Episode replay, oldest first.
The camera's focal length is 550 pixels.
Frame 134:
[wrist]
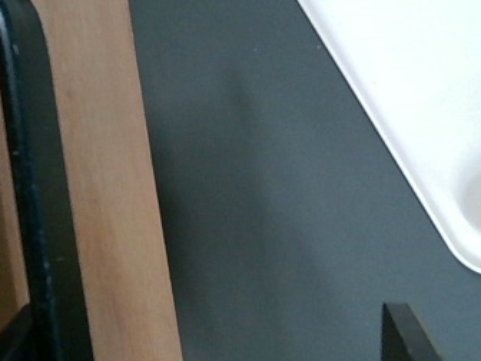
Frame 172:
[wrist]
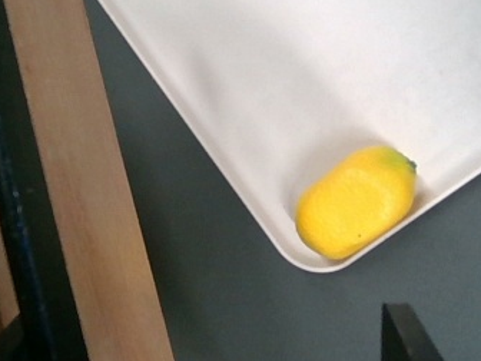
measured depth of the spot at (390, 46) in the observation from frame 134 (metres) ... 0.355
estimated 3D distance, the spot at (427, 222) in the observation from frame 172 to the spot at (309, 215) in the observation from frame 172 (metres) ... 0.081
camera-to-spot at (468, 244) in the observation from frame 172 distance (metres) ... 0.352
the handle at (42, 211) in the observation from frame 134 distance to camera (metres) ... 0.127
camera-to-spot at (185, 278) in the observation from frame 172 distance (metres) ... 0.423
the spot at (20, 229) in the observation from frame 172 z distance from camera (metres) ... 0.121
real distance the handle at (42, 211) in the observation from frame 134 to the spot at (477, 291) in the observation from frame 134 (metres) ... 0.313
